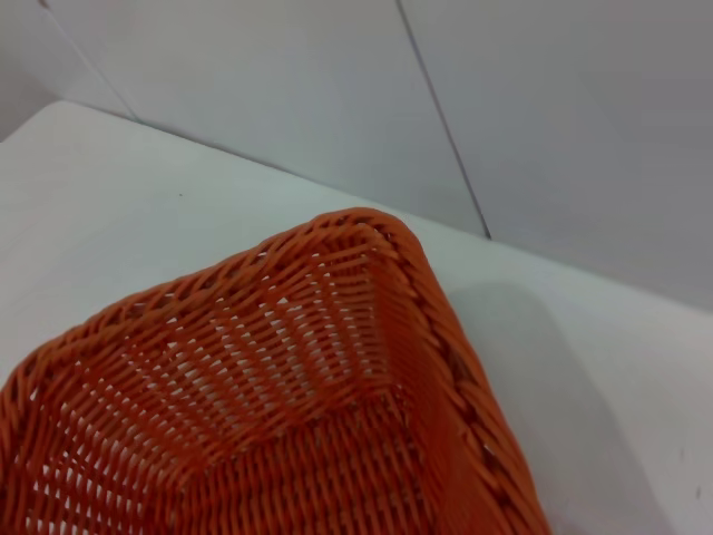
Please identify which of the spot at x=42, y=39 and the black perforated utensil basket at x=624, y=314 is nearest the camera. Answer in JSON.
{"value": null}
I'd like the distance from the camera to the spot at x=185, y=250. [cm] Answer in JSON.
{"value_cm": 51.6}
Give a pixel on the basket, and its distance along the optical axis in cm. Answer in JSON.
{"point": [313, 369], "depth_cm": 34.1}
